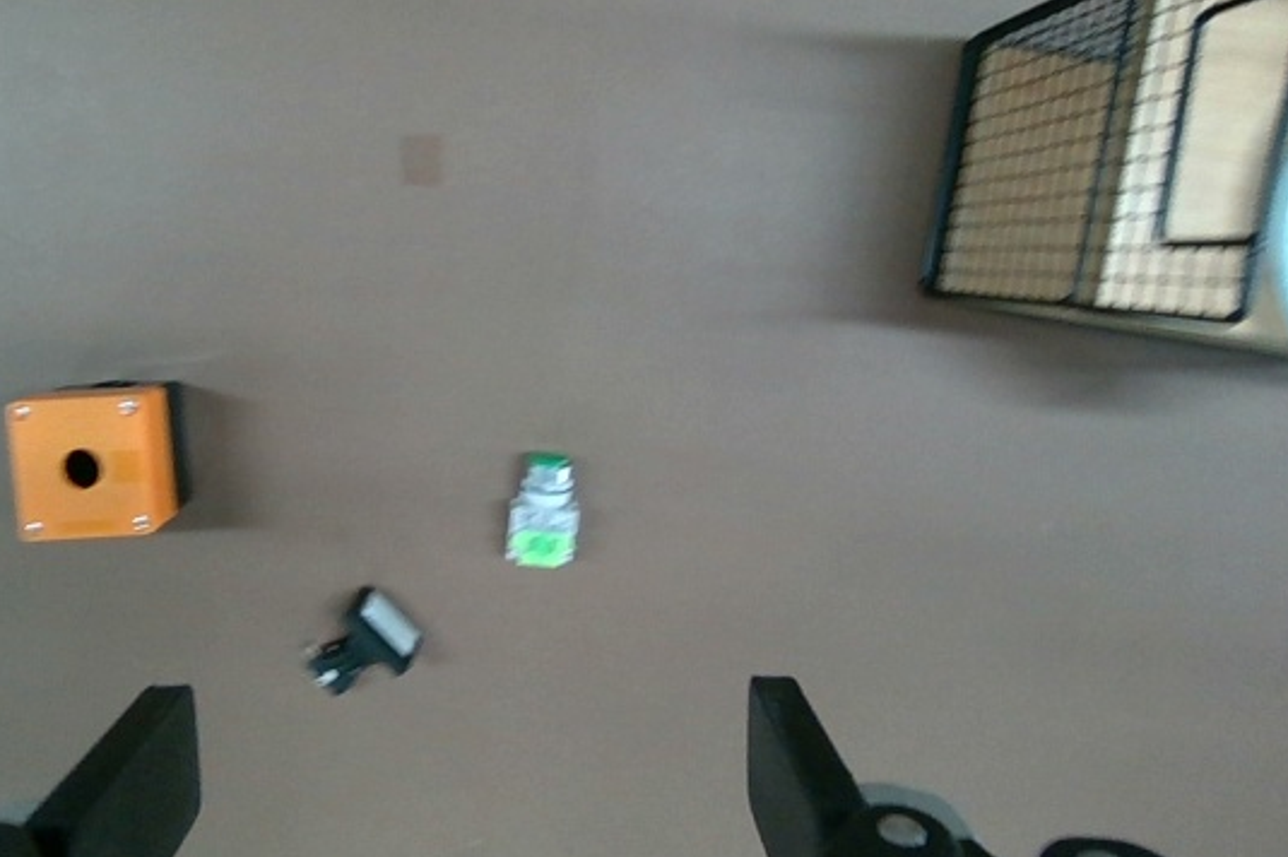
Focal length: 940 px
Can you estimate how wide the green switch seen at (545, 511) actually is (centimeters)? Looks like 4.1 centimeters.
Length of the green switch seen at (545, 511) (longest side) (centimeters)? close to 6.6 centimeters
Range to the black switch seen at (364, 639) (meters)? Somewhere near 0.546 meters.
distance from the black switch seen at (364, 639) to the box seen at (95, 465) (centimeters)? Around 18.0 centimeters, point to point.
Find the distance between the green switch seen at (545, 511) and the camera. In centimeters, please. I'd say 54.9 centimeters.
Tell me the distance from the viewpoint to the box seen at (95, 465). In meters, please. 0.503 meters from the camera.
